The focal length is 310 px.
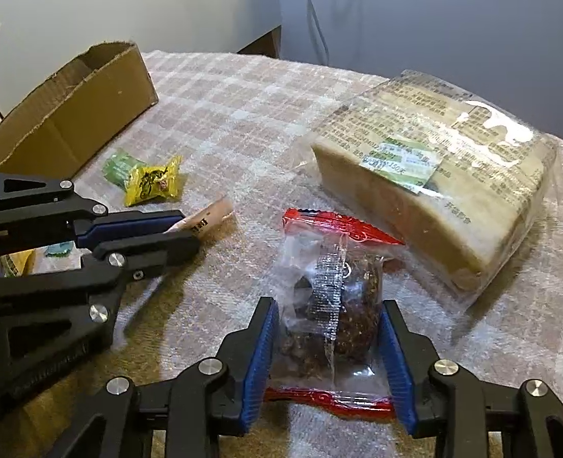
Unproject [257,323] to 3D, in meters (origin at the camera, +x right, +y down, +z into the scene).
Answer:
(-0.009, 0.031, 0.102)

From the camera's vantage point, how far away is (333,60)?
678mm

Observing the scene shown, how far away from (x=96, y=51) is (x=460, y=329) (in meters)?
0.45

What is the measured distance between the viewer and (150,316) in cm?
14.5

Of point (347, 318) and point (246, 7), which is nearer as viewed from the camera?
point (347, 318)

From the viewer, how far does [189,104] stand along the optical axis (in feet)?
0.82

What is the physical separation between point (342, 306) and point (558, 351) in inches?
4.19

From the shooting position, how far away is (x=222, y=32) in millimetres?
548

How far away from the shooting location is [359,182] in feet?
0.46

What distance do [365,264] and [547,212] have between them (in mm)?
123

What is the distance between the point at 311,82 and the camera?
23.4 centimetres

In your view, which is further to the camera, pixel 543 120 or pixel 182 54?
pixel 543 120

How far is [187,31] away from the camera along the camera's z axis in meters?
0.48

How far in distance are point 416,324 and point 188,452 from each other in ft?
0.34

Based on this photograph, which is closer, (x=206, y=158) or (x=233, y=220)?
(x=233, y=220)

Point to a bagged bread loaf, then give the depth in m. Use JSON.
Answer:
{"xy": [433, 175], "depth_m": 0.120}

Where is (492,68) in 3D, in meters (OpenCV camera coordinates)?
(0.400, -0.319, 0.451)

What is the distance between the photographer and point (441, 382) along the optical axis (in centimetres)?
6.5
